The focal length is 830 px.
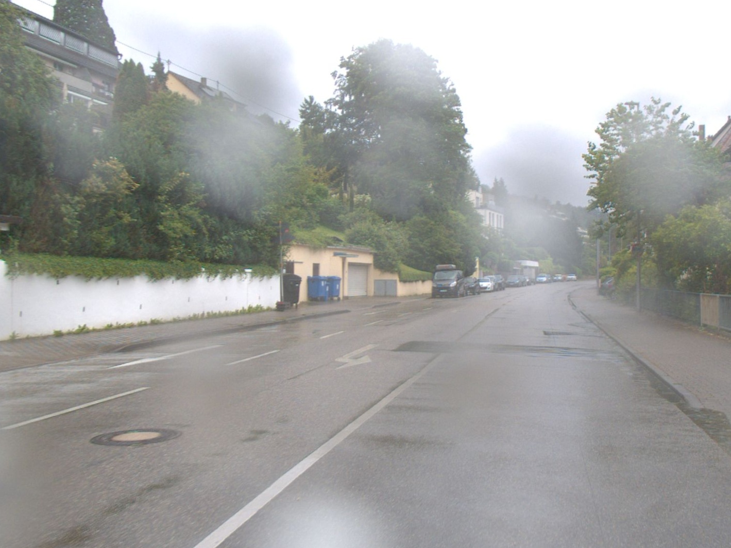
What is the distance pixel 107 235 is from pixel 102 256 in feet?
1.81

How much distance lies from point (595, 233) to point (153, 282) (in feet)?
47.8

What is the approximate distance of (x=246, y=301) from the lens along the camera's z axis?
31794 mm

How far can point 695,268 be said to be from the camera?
84.2 ft

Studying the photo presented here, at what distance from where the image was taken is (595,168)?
28.5 meters

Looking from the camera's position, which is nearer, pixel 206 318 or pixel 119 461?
pixel 119 461

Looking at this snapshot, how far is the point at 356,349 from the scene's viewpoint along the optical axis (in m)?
16.6

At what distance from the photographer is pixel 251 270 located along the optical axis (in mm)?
32107

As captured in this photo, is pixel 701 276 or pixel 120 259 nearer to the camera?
pixel 120 259

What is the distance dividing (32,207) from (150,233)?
5678 mm

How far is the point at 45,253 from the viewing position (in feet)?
65.7

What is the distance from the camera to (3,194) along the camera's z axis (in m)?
18.6

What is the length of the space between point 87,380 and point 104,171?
5135 millimetres

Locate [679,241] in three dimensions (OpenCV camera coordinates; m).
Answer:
(9.38, -0.93, 24.52)

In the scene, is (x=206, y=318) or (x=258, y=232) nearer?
(x=206, y=318)

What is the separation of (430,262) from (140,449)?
216 feet

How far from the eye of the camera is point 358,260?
179 ft

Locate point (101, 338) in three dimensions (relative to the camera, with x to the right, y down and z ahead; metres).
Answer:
(-6.83, 1.59, 21.85)

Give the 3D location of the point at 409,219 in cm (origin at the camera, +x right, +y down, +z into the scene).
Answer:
(408, -481, 7739)

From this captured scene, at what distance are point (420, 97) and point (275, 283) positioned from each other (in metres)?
43.3

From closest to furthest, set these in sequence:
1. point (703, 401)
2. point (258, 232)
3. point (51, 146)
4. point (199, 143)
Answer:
point (703, 401) < point (51, 146) < point (258, 232) < point (199, 143)

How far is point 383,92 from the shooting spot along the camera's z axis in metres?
75.1

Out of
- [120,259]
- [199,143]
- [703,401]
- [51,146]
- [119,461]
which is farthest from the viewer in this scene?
[199,143]
